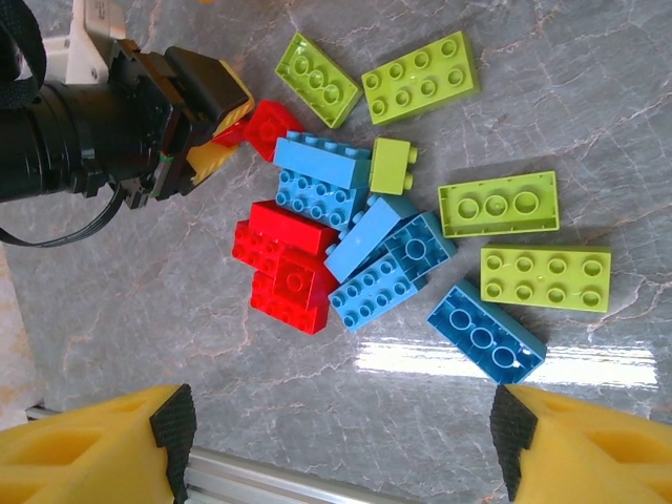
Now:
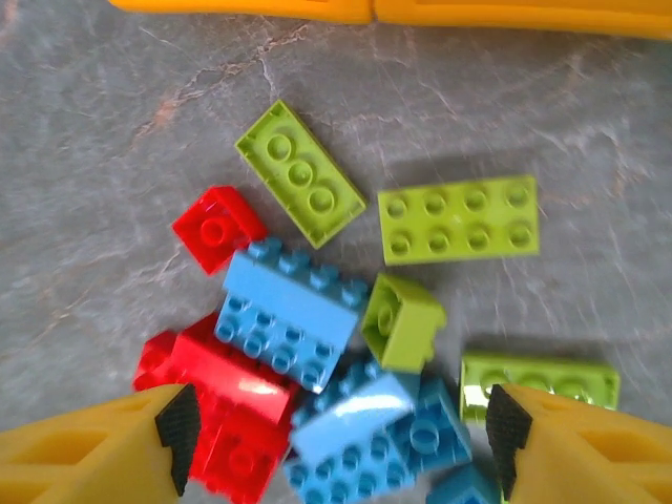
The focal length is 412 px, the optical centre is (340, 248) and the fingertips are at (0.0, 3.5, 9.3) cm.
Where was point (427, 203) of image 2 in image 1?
[391, 71]
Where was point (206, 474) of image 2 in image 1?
[273, 296]
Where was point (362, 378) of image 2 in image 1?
[366, 210]
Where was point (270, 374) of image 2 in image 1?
[309, 222]
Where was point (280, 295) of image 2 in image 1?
[307, 159]
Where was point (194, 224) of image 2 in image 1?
[256, 129]
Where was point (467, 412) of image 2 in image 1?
[448, 229]
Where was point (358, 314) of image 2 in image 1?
[356, 161]
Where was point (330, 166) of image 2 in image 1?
[334, 69]
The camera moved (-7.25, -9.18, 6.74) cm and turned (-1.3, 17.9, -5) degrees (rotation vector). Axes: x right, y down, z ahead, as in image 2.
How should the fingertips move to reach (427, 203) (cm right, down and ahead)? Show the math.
In image 1: (391, 71)
Lens distortion: small
Corrected for the turn = (391, 71) rotated by (1.3, -17.9, 5) degrees = (277, 58)
Parallax in x = 277 - 427 = -150 px
Pixels from centre = 277 - 340 = -63 px
Depth = (focal length · move right - pixels from centre · move ahead) / parallax = (412 · (-7.25) - (-63) · 6.74) / (-150) = (-2987 - (-424.62)) / (-150) = -2562.38 / (-150) = 17.1 cm
Right of the camera = (x - centre x) · depth / focal length = (427 - 340) · 17.1 / 412 = 3.6 cm
Down from the camera = (y - centre y) · depth / focal length = (203 - 248) · 17.1 / 412 = -1.9 cm
From the fingertips = (right, down, depth) - fingertips = (3.6, -1.9, 17.1) - (0.0, 3.5, 9.3) = (3.6, -5.4, 7.8) cm
Is that point where the fingertips would close? no
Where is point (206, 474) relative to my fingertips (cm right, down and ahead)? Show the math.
In image 1: (273, 296)
Lens distortion: small
Corrected for the turn = (273, 296) rotated by (1.3, -17.9, 5) degrees = (125, 279)
Parallax in y = 279 - 474 = -195 px
Pixels from centre = 279 - 248 = 31 px
Depth = (focal length · move down - pixels from centre · move ahead) / parallax = (412 · (-9.18) - 31 · 6.74) / (-195) = (-3782.16 - 208.94) / (-195) = -3991.1 / (-195) = 20.5 cm
Right of the camera ≈ -6.7 cm
Down from the camera ≈ 11.4 cm
From the fingertips = (right, down, depth) - fingertips = (-6.7, 11.4, 20.5) - (0.0, 3.5, 9.3) = (-6.7, 7.9, 11.2) cm
Is that point where the fingertips would close? no
